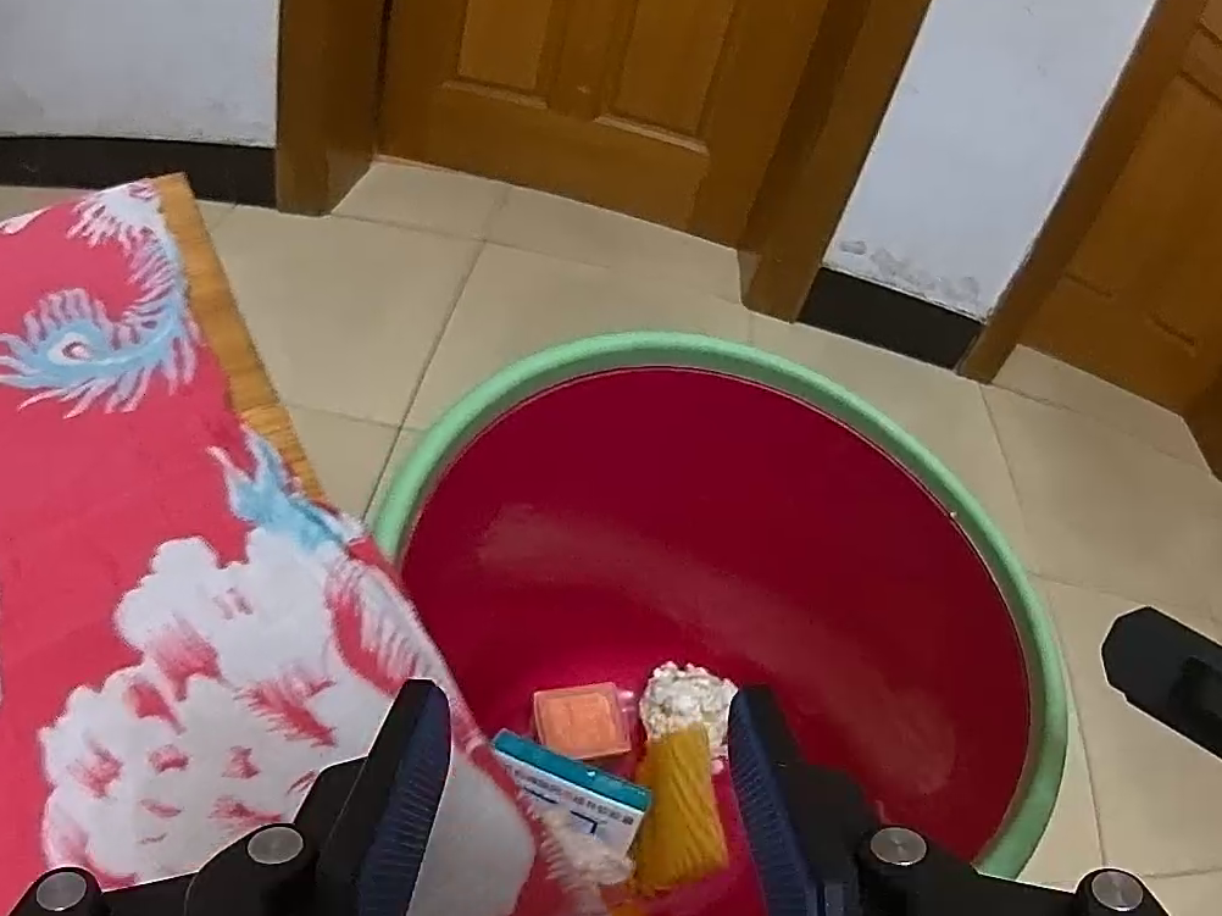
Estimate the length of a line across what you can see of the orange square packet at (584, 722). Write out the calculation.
Actual span: about 5.2 cm
Edge pixels: (533, 728), (624, 718)
Span in pixels = sqrt((624 - 533)^2 + (728 - 718)^2) = 92 px
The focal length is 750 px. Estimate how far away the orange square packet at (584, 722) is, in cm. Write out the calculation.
Distance from the camera = focal length * actual span / span in pixels = 750 * 5.2 / 92 = 42.4 cm
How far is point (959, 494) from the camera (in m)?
0.28
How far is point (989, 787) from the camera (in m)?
0.23
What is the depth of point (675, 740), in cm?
41.2
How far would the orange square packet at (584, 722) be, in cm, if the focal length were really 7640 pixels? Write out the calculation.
Distance from the camera = focal length * actual span / span in pixels = 7640 * 5.2 / 92 = 431.8 cm
